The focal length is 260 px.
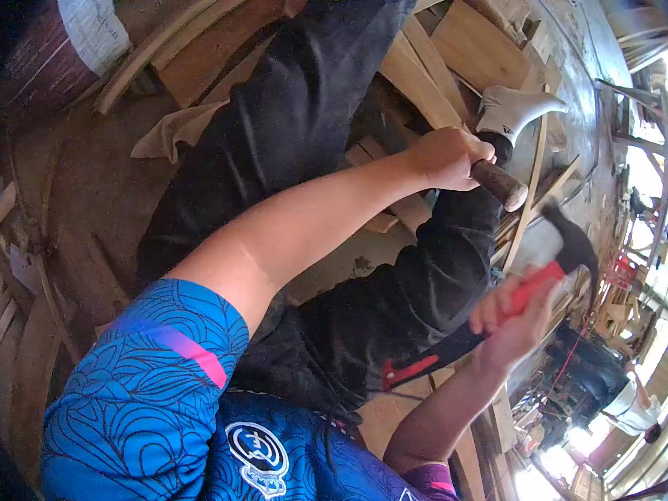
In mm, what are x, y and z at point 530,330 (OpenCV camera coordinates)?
(191, 78, 189)

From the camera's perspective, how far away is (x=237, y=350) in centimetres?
16.5

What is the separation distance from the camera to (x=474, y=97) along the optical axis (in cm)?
47.5

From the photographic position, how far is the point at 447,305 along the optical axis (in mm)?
378

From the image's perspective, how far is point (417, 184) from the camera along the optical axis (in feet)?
0.975

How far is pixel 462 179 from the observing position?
0.283 meters

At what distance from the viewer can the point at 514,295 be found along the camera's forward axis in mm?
216

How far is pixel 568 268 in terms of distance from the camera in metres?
0.172

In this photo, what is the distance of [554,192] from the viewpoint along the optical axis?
743 mm

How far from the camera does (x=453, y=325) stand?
0.367 metres
